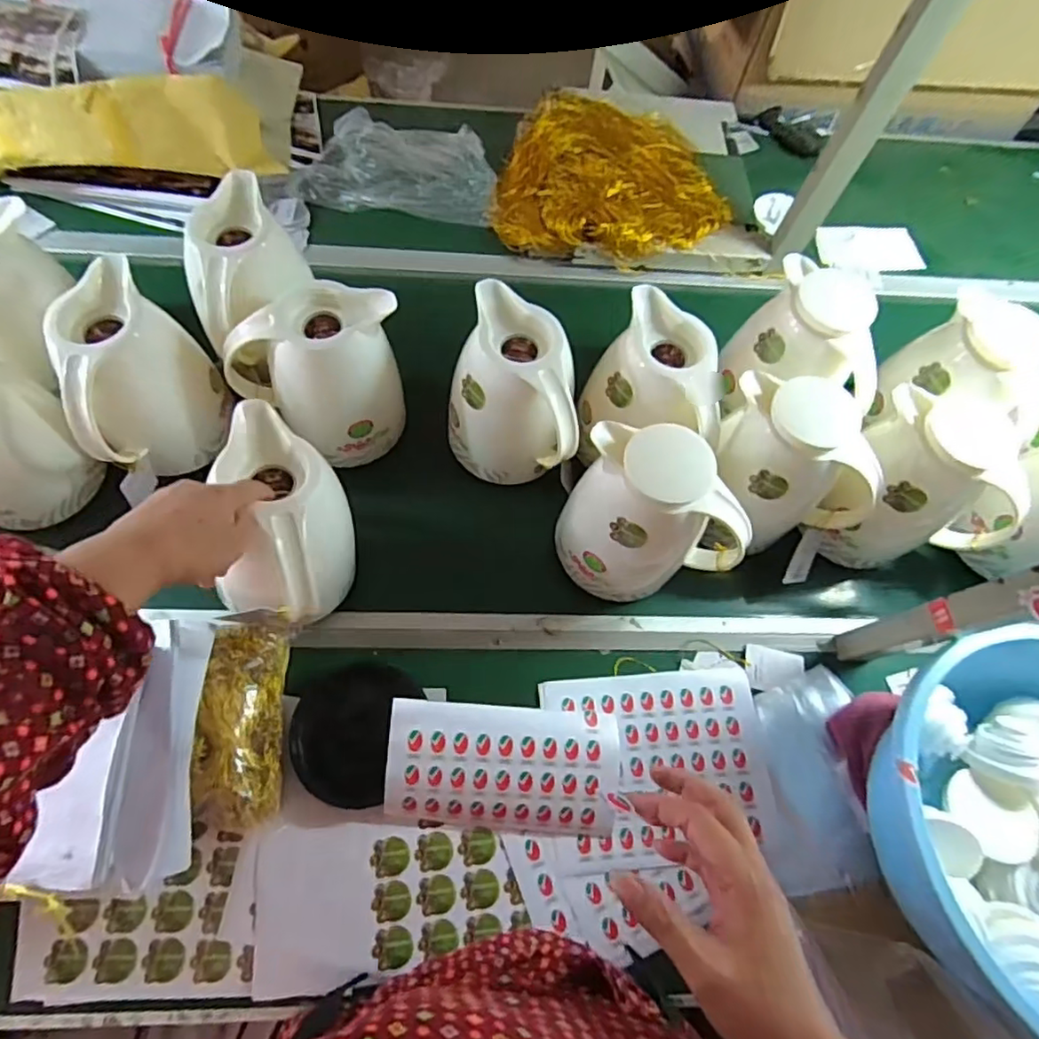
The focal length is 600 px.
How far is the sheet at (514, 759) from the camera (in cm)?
59.8
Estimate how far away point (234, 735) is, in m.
0.543
